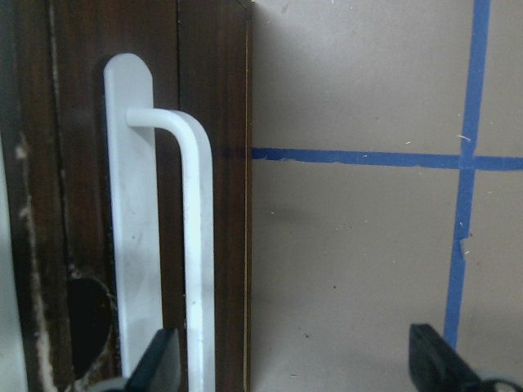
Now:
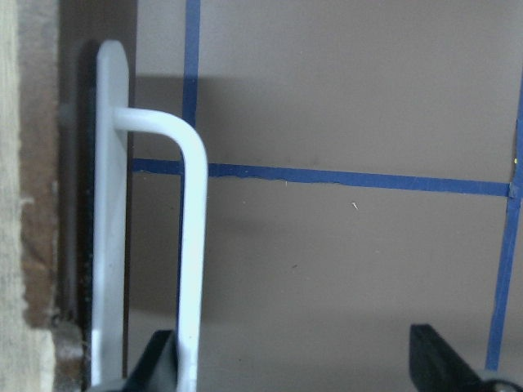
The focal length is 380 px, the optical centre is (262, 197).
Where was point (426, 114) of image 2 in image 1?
out of view
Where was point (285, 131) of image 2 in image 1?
out of view
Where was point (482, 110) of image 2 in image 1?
out of view
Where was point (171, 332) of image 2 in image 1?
on the gripper
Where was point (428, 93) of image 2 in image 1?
out of view
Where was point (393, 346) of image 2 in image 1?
out of view
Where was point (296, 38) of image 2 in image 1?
out of view
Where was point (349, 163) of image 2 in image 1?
out of view
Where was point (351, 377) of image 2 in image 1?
out of view
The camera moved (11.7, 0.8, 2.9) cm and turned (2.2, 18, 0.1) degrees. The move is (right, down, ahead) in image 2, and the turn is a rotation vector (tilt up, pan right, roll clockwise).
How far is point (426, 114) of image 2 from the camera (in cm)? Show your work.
Match in image 1: out of view, so can't triangulate
Estimated depth: about 26.2 cm
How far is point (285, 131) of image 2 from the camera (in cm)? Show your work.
Match in image 1: out of view, so can't triangulate
Estimated depth: about 26.3 cm
